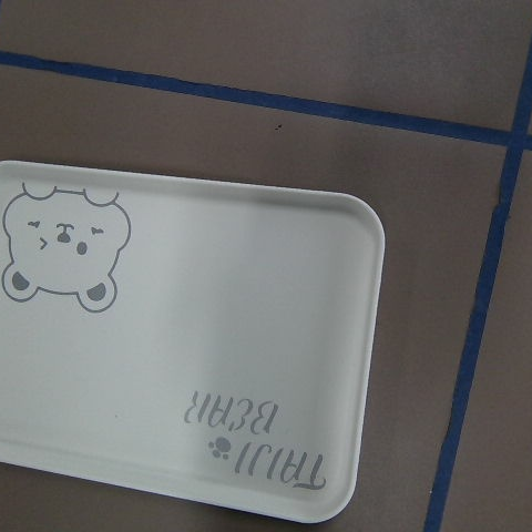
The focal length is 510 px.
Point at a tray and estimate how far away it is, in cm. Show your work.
Position in the image: (162, 335)
Edge pixels: (144, 488), (181, 178)
Apparent span = √((181 − 144)² + (488 − 178)²) = 312 px
True span ≈ 22.3 cm
Distance = focal length × true span / apparent span = 510 × 22.3 / 312 = 36.5 cm
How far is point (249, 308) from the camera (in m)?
0.362
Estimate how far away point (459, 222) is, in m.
0.344
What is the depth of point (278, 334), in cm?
35.8
